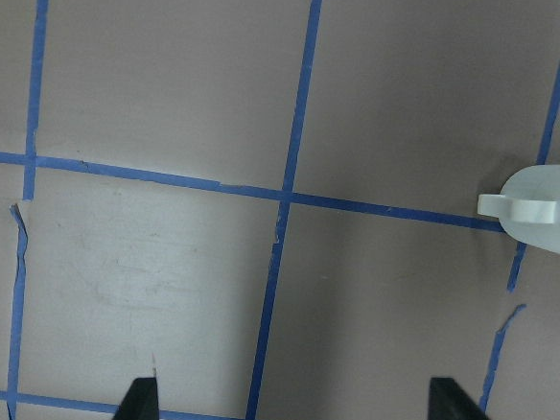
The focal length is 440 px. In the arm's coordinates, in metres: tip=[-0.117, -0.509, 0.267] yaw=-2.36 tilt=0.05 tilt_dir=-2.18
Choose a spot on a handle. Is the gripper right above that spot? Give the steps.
Handle: pixel (533, 212)
Going straight down, the gripper lands at: (257, 258)
Gap right in the image ≈ 0.218 m
Gap up in the image ≈ 0.046 m
Image right, in the arm's axes = (cos(yaw), sin(yaw)) = (cos(-2.36), sin(-2.36)) = (-0.710, -0.704)
Image up, in the arm's axes = (-sin(yaw), cos(yaw)) = (0.704, -0.710)
Move = gap right · image right + gap up · image up = 0.218 · (-0.710, -0.704) + 0.046 · (0.704, -0.710) = (-0.122, -0.186) m
New position = tip + move = (-0.117, -0.509) + (-0.122, -0.186) = (-0.239, -0.695) m
Distance to move = √((-0.122)² + (-0.186)²) = 0.222 m
Lined up (within 0.02 m)? 0.222 ≥ 0.02, so no
